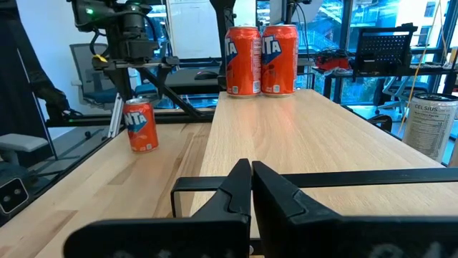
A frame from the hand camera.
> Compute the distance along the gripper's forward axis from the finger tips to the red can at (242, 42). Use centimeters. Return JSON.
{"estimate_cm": 32.1}
